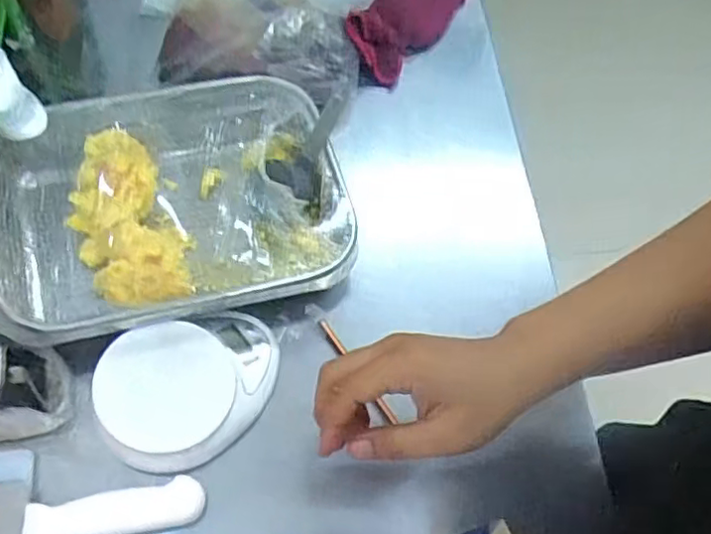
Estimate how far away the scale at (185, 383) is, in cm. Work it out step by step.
Opposite edges: (91, 386), (275, 386)
True size ≈ 14.6 cm
Size in the image = 275 - 91 = 184 px
Focal length ≈ 640 px
Depth = focal length * true size / size in the image = 640 * 14.6 / 184 = 50.8 cm
